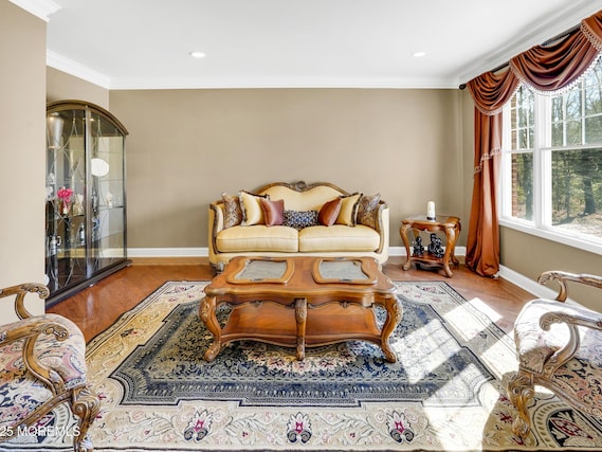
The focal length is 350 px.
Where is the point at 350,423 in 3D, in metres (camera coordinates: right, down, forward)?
(0.24, 0.94, 1.65)

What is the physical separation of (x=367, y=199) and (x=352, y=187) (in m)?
0.59

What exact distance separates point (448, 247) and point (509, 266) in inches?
27.4

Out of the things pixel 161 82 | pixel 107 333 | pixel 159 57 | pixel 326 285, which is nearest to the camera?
pixel 326 285

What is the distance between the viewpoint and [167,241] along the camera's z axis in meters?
5.07

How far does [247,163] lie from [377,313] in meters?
2.94

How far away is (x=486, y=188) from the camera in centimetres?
406

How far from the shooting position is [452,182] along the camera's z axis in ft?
15.9

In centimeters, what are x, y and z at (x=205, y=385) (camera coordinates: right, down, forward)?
(-54, 91, 200)

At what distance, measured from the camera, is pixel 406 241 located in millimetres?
4372

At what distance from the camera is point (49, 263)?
3.44 metres

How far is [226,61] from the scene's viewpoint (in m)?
4.12

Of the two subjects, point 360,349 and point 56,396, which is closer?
point 56,396

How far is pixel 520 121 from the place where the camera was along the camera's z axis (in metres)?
3.79

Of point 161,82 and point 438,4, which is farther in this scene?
point 161,82

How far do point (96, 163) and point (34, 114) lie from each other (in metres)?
1.47

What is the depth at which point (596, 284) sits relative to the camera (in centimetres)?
166

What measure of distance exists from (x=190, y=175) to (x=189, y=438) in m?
3.95

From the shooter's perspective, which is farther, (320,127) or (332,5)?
(320,127)

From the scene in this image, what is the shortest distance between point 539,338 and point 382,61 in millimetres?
3542

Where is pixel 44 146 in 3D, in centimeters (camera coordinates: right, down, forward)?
(-200, -62, 280)

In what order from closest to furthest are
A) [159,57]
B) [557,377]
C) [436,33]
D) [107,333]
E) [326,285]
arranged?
[557,377]
[326,285]
[107,333]
[436,33]
[159,57]

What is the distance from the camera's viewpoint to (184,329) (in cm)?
274
